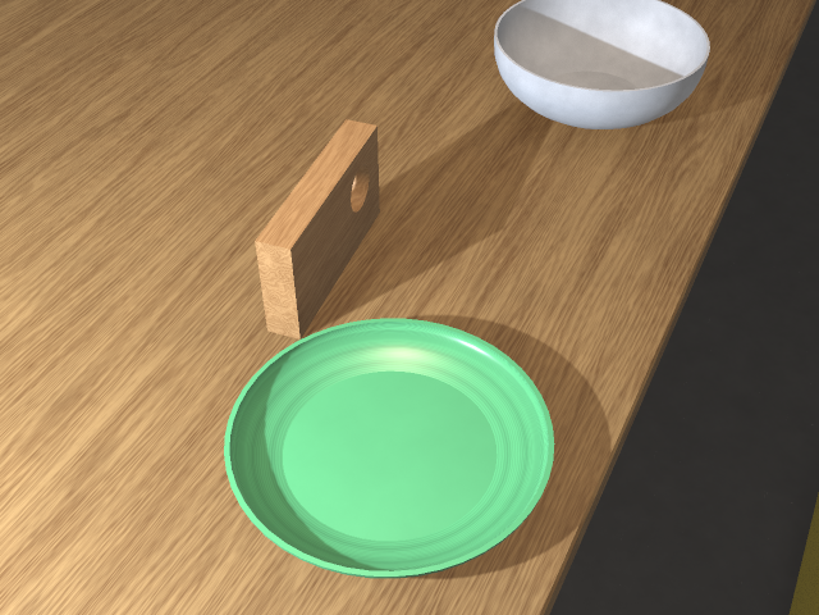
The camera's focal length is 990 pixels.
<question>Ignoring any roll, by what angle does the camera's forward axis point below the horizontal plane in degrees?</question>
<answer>43°</answer>
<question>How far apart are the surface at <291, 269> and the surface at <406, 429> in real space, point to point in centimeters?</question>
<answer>14 cm</answer>
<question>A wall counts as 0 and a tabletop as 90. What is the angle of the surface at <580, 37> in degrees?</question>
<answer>43°</answer>
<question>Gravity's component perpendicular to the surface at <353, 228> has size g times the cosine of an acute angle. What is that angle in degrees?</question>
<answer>90°</answer>
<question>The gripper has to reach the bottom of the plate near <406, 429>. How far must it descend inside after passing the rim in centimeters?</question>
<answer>2 cm</answer>
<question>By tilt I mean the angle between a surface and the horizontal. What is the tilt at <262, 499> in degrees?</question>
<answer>23°</answer>
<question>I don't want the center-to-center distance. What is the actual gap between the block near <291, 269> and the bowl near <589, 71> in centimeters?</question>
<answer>17 cm</answer>
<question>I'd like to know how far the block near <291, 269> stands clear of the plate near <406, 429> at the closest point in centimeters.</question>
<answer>2 cm</answer>
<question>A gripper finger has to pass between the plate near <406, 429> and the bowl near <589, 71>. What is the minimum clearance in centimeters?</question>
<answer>28 cm</answer>
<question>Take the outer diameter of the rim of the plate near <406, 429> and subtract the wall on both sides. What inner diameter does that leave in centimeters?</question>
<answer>21 cm</answer>
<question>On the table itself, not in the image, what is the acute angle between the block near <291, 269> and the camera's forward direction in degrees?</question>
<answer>20°</answer>
